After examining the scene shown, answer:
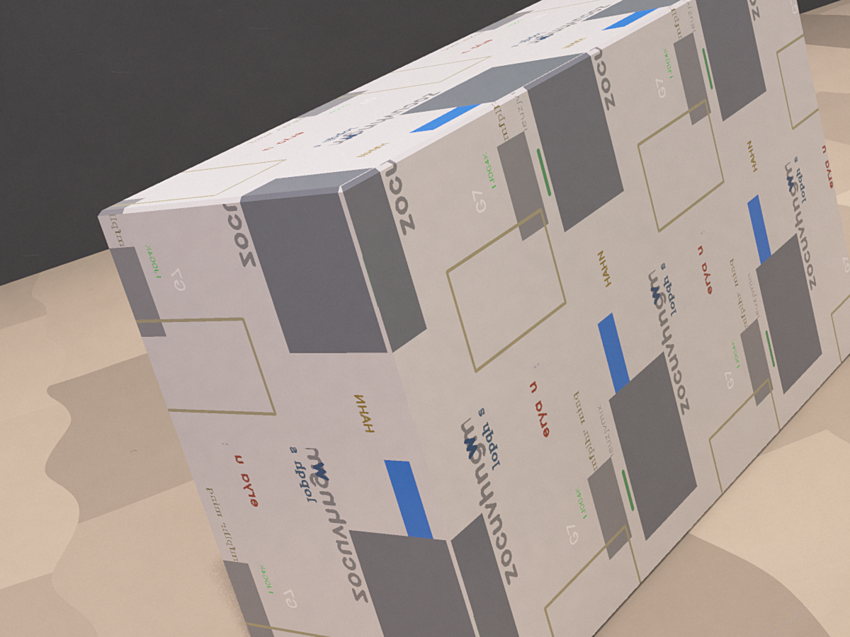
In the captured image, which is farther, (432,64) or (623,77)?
(432,64)

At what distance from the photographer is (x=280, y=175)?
0.255 m

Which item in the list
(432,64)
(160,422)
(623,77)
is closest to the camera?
(623,77)

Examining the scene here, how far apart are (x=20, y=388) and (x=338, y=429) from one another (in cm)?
33.5

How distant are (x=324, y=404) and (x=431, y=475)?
0.92 inches

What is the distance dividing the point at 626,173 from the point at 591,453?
0.057 metres

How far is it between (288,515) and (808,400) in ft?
0.475

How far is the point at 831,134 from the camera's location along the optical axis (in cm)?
57.8

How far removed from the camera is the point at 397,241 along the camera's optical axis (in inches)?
9.52

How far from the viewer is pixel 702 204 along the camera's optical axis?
0.318 metres

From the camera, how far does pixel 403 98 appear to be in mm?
296

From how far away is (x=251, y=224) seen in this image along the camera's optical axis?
0.248 m

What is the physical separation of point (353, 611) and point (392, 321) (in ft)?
0.215

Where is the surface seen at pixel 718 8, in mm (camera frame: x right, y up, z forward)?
(65, 69, 325)

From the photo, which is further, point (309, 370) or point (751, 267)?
point (751, 267)

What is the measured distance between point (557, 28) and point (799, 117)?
6.9cm

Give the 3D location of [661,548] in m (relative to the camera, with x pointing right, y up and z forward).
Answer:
(0.049, -0.048, 0.303)

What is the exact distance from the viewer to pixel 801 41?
0.356 metres

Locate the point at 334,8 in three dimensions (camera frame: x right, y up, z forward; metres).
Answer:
(-0.047, 0.162, 0.764)

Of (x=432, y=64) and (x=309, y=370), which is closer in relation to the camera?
(x=309, y=370)

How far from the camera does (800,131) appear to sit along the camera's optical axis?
35.5 cm

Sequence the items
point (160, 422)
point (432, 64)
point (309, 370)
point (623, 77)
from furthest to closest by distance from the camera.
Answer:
point (160, 422) > point (432, 64) > point (623, 77) > point (309, 370)

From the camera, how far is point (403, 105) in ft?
0.946
